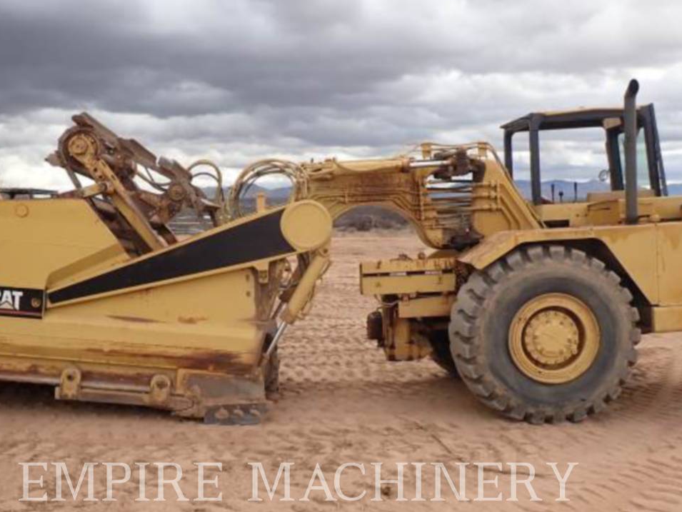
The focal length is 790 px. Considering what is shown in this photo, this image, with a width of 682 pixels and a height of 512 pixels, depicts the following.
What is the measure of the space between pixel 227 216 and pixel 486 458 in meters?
2.76

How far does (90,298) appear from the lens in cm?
551

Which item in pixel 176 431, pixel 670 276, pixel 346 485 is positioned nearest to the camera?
pixel 346 485

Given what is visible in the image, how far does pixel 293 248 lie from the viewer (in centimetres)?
571

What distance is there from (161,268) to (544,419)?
3.00 meters

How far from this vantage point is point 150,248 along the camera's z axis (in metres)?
5.98

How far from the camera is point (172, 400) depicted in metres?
5.48

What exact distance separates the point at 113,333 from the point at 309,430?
5.07 feet

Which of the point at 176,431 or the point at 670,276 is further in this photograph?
the point at 670,276

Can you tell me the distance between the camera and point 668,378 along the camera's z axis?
7.80 metres

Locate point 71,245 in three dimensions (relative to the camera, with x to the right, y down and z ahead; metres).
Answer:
(-1.93, -0.08, 5.53)

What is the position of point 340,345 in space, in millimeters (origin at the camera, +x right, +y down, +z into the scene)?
(-13, 1052, 9232)

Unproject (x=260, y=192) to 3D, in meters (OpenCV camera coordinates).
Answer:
(-0.62, -0.49, 6.06)

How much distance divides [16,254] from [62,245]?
0.33 meters

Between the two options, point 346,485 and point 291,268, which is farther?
point 291,268

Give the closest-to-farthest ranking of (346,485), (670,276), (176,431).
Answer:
(346,485), (176,431), (670,276)

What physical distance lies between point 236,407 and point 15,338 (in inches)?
64.5

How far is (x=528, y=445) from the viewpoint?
17.7ft

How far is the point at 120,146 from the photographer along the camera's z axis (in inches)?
236

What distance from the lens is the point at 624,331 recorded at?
19.4ft

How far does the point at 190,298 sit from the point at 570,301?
109 inches

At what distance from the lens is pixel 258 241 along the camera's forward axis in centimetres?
568
